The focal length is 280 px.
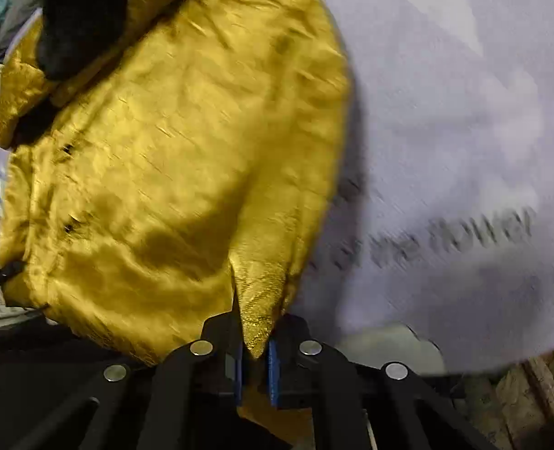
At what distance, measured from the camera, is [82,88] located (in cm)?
21.2

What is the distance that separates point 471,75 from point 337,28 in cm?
7.5

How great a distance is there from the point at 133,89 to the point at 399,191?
0.646ft

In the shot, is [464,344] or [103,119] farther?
[103,119]

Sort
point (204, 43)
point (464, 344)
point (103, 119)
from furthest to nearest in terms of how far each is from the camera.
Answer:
point (103, 119) > point (204, 43) > point (464, 344)

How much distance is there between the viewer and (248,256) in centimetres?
10.8

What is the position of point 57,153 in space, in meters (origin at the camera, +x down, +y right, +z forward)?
(-0.076, -0.231, 0.224)

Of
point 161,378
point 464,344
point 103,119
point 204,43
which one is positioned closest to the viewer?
point 161,378

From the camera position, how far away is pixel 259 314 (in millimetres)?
94

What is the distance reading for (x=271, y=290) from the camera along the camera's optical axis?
100mm

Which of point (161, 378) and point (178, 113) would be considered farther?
point (178, 113)

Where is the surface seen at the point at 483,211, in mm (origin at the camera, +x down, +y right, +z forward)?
(-6, 97, 104)

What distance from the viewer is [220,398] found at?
0.063 meters

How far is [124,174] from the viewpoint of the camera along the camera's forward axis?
0.581ft

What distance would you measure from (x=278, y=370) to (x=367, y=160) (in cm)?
10.0

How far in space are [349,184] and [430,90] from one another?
0.209ft

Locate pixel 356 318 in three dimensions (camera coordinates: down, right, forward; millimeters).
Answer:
(49, 43, 138)

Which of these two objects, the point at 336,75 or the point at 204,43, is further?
the point at 204,43

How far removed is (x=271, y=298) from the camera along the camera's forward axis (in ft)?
0.322

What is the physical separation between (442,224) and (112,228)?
0.210 metres

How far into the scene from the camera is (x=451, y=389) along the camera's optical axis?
11.7cm

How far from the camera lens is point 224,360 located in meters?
0.075

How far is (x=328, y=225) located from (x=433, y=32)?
11.8cm
